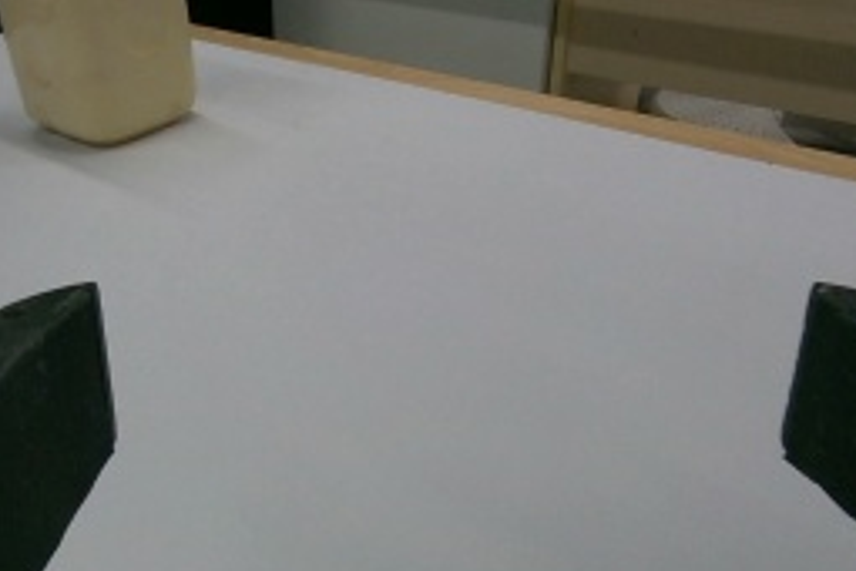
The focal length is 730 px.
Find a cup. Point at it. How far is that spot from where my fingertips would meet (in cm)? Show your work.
Where the fingertips would meet: at (439, 307), depth ≈ 11.2 cm
Cup: at (92, 15), depth ≈ 36.7 cm
Ahead = object depth − fingertip depth = 36.7 − 11.2 = 25.5 cm
Right of the fingertips ≈ -15.5 cm
Down from the fingertips ≈ -13.3 cm
Straight-line distance = √(ahead² + right² + down²) = √(25.5² + (-15.5)² + (-13.3)²) = 32.7 cm
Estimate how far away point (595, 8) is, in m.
1.398
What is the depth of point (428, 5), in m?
1.597
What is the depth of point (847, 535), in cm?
18.1
